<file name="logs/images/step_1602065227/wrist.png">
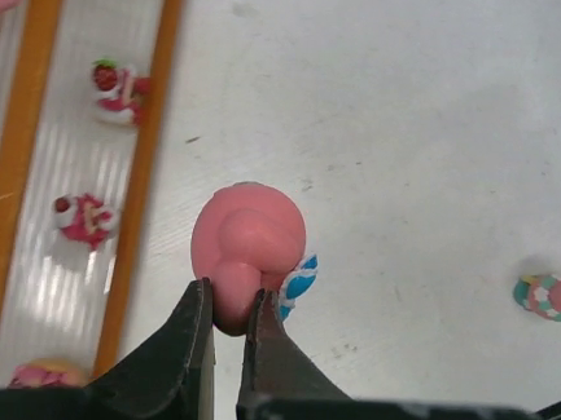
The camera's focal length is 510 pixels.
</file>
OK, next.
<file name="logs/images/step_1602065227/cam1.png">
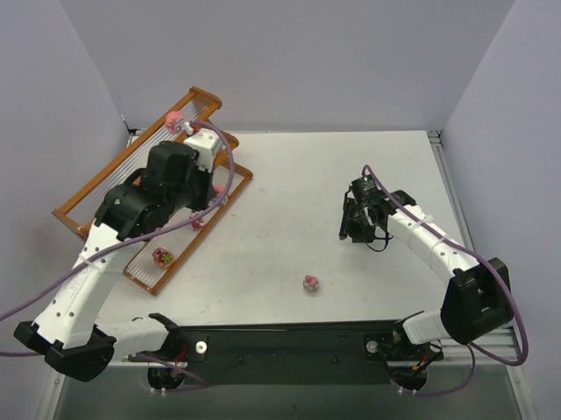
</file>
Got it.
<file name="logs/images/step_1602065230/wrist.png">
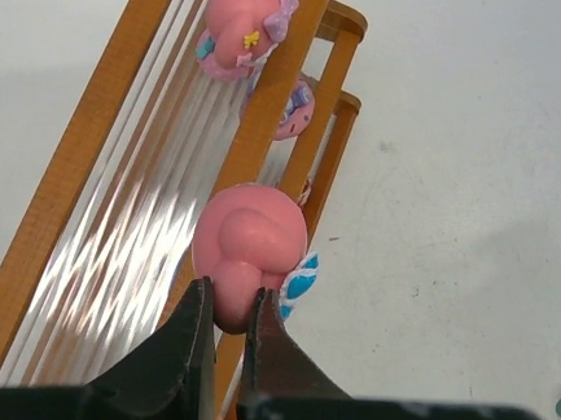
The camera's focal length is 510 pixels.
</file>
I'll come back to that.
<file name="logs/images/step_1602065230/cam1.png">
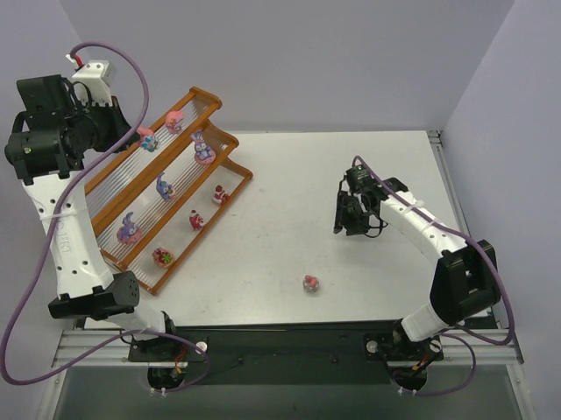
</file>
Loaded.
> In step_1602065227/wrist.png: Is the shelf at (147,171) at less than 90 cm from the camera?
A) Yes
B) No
A)
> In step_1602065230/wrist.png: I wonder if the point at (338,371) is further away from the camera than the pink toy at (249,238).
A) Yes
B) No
A)
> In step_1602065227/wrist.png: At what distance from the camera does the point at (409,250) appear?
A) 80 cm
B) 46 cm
B)
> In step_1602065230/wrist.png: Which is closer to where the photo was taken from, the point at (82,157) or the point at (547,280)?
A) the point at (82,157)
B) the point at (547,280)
A)
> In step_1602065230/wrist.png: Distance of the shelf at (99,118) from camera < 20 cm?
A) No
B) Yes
A)
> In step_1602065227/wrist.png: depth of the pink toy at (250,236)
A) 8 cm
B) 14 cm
B)
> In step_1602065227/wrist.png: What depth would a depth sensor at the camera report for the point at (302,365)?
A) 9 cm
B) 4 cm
A)
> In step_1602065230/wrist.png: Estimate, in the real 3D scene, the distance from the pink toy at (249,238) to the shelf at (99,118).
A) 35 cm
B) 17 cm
B)
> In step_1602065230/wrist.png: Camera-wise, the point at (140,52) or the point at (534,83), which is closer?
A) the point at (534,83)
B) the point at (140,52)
B)
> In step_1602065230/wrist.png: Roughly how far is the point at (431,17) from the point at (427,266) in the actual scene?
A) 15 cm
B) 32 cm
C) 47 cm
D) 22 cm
B)
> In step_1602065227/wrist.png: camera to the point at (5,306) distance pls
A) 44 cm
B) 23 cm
A)
